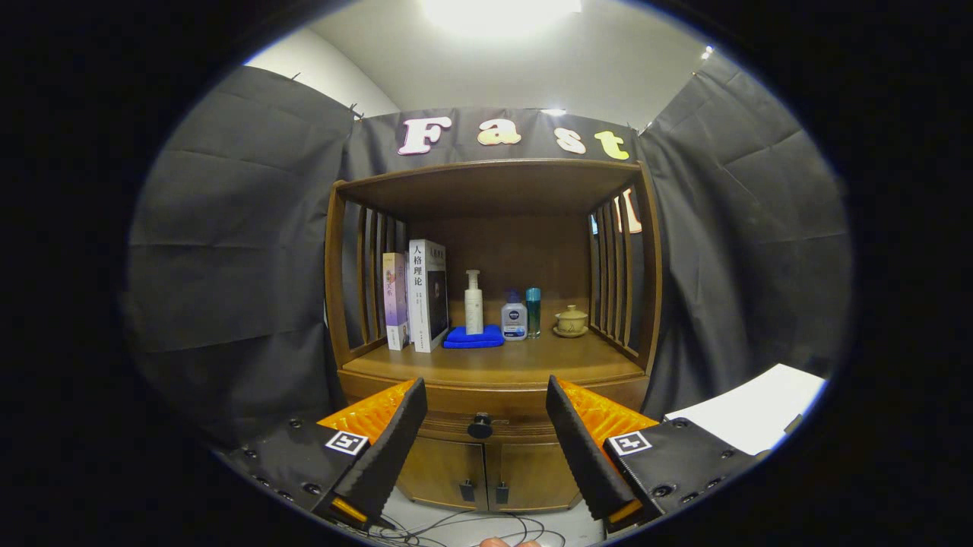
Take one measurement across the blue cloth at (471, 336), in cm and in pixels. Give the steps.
Real size ≈ 12.5 cm
Edges: (446, 338), (502, 334)
Size in pixels = √((502 - 446)² + (338 - 334)²) = 56 px
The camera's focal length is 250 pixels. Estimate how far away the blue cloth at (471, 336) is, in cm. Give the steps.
Distance = focal length · real size / size in pixels = 250 · 12.5 / 56 = 55.8 cm
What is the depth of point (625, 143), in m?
1.210
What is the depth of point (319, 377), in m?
0.746
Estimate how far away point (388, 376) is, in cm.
37.3
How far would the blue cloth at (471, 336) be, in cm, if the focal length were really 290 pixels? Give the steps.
Distance = focal length · real size / size in pixels = 290 · 12.5 / 56 = 64.7 cm
